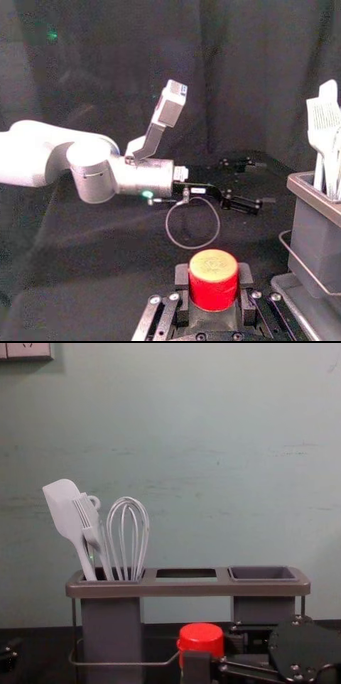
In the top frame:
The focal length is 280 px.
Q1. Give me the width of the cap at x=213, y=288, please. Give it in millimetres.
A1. 24 millimetres

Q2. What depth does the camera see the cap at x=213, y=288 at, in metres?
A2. 0.128 metres

